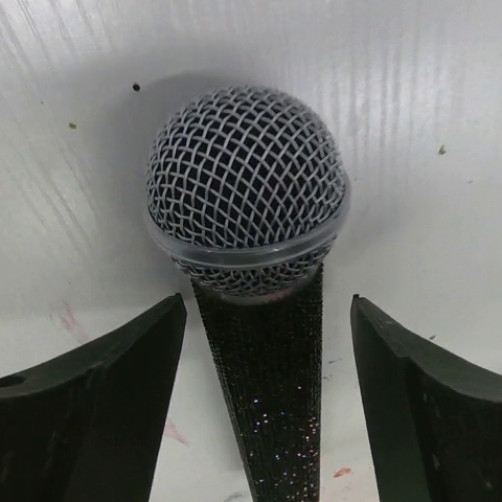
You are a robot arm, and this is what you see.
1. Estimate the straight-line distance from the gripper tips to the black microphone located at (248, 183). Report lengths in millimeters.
Approximately 68 millimeters
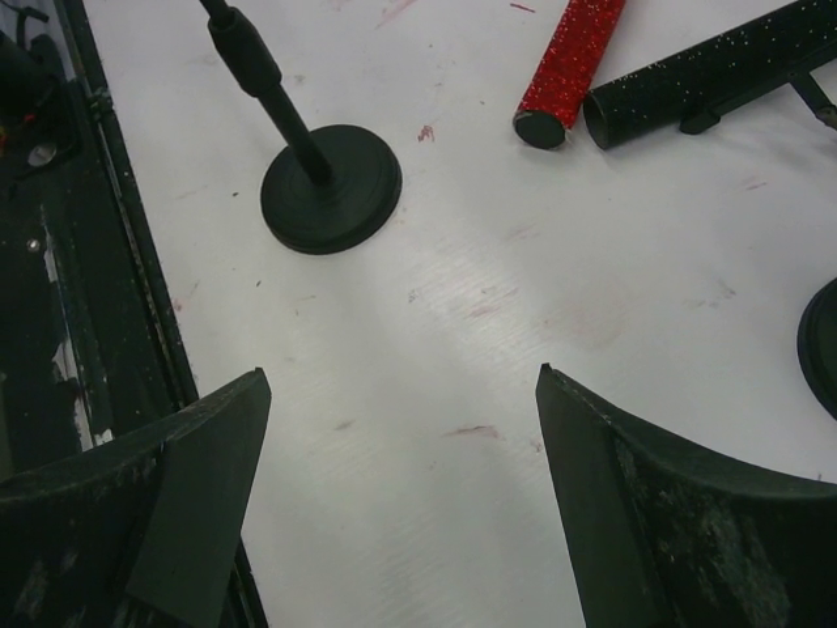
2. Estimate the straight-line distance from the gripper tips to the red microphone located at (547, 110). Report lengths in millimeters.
Approximately 256 millimeters
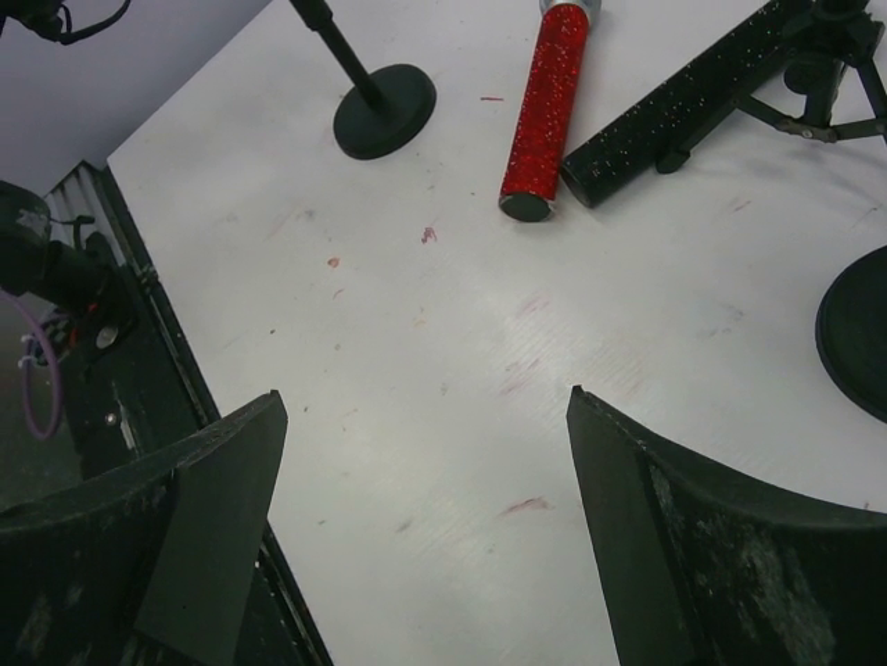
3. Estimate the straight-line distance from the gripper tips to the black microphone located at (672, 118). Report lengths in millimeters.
Approximately 312 millimeters
